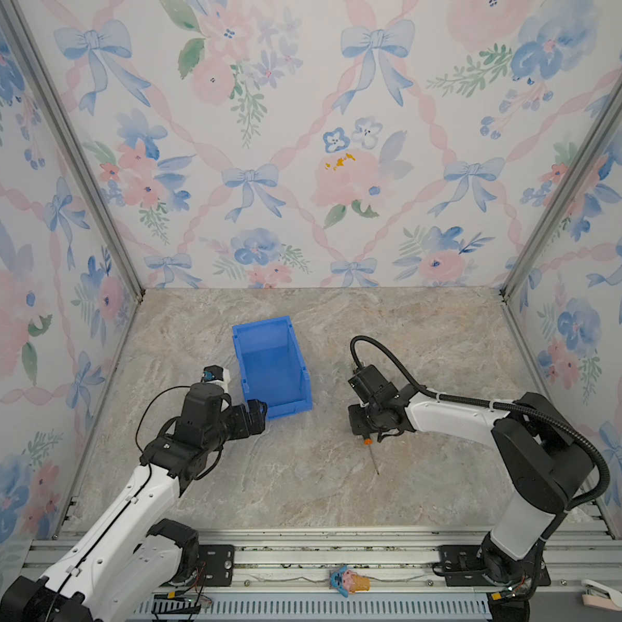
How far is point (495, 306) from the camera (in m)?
1.195
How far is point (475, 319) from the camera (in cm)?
115.8
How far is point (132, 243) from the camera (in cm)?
112.1
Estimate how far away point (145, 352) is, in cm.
108.3
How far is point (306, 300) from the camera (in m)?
1.205
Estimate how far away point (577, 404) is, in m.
0.933
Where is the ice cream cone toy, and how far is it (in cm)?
(347, 582), 71.1 cm
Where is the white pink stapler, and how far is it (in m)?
(595, 594), 0.710 m
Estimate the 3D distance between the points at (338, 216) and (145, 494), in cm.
82.3
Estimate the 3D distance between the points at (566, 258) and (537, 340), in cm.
24.4
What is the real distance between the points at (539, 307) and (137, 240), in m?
1.170
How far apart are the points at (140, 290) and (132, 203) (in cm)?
30.6
